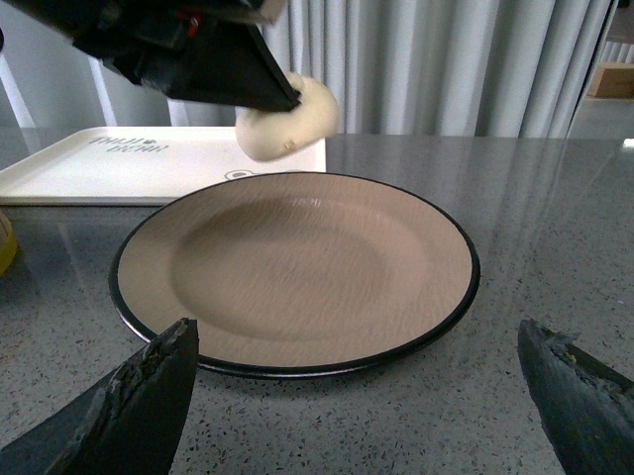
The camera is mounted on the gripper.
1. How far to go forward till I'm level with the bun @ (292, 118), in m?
0.175 m
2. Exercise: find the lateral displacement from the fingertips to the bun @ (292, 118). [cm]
left by 2.4 cm
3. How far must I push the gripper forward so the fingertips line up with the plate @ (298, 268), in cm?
16.1 cm
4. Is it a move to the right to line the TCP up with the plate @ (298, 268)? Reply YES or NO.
NO
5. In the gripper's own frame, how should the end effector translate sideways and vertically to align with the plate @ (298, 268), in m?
left by 0.022 m, down by 0.089 m
